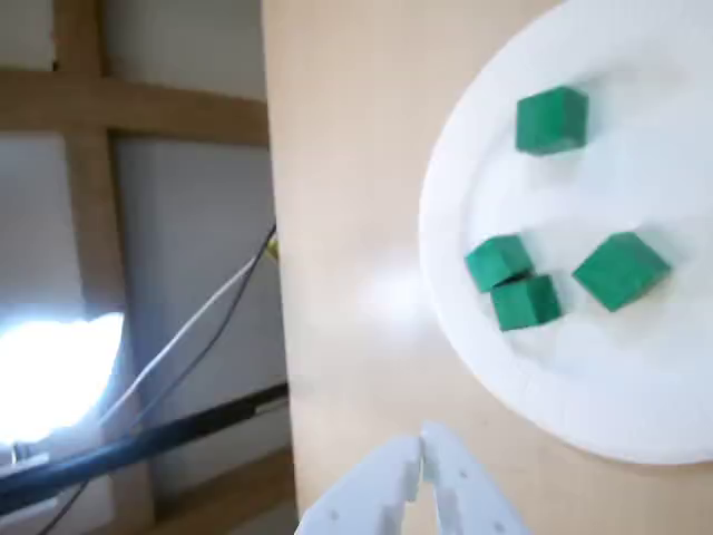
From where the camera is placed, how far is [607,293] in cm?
14.9

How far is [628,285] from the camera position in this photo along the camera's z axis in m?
0.143

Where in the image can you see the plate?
[624, 390]

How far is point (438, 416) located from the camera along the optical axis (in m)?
0.250
